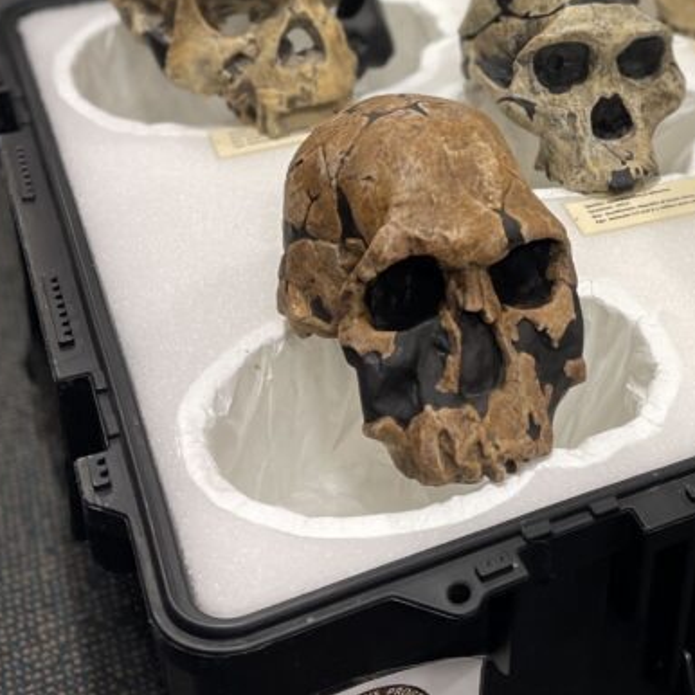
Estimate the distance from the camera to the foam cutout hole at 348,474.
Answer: The camera is 41.1in from the foam cutout hole at 348,474.
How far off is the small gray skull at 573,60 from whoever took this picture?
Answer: Depth: 44.3in.
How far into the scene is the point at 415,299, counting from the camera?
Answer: Approximately 37.0in.
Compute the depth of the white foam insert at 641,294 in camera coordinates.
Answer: Estimated at 41.2in.
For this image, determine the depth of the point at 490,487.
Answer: 35.8in.
